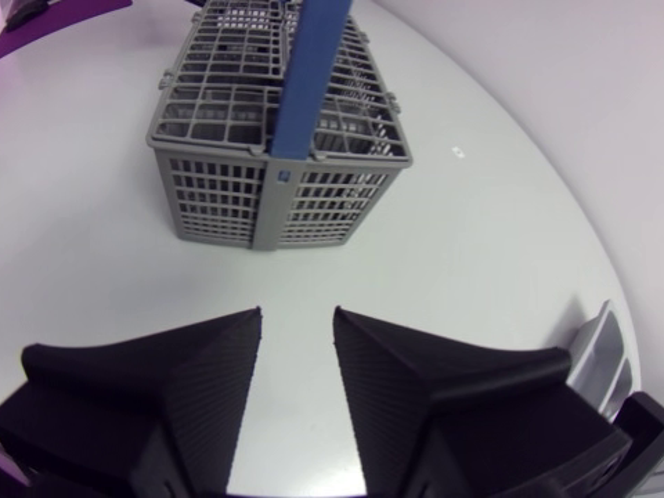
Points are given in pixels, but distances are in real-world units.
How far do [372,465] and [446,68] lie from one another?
65.1cm

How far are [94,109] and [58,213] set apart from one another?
0.475 feet

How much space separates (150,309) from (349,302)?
0.522ft

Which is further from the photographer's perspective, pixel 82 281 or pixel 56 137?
pixel 56 137

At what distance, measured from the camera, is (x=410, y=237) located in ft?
1.00

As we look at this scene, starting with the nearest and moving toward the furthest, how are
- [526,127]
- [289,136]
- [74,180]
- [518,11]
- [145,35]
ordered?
[289,136], [74,180], [145,35], [518,11], [526,127]

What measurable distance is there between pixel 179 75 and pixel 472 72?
62.9cm

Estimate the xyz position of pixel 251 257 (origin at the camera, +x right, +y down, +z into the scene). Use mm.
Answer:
(-65, 8, 250)

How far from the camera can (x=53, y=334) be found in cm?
16.7

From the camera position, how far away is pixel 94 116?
0.26 m

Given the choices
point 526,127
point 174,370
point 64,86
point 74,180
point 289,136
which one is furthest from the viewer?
point 526,127

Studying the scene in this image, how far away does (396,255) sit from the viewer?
29.2 centimetres

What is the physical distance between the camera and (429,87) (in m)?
0.46

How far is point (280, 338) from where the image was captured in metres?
0.23

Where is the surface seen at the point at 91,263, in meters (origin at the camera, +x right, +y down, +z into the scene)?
(-0.194, 0.015, 0.202)

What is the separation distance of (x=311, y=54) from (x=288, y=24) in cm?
16.1

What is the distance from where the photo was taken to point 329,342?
0.783 ft

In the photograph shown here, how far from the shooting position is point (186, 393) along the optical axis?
0.169ft

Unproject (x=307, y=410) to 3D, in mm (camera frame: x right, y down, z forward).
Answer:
(-16, 120, 211)

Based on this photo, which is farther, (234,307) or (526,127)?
(526,127)

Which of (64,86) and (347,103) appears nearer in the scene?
(347,103)

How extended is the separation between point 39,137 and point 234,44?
26.8 cm

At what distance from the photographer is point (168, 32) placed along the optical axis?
1.170 feet
